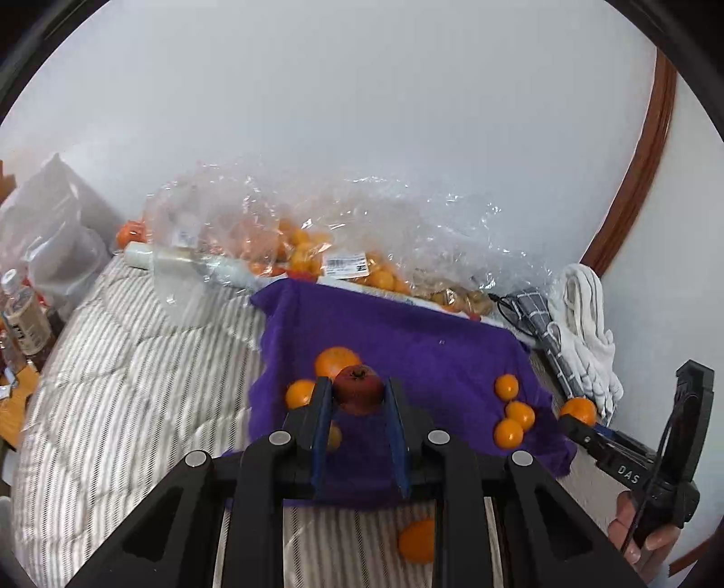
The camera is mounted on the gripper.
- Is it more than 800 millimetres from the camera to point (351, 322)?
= No
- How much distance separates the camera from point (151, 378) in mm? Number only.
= 187
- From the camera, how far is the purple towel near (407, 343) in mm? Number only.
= 325
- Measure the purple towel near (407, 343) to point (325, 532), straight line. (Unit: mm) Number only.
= 226
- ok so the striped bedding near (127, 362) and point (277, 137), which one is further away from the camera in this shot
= point (277, 137)
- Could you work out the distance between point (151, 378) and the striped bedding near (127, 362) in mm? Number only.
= 33
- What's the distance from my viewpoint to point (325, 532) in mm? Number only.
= 153
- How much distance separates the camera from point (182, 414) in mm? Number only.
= 179
